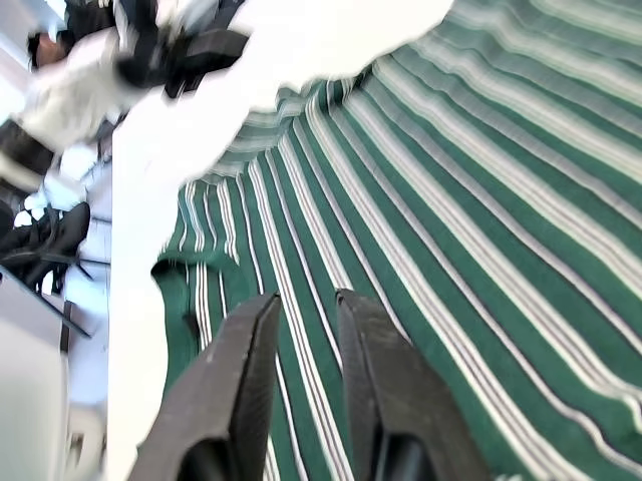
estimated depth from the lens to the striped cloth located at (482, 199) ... 7.2 inches
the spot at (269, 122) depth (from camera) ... 14.0 inches
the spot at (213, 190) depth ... 13.6 inches
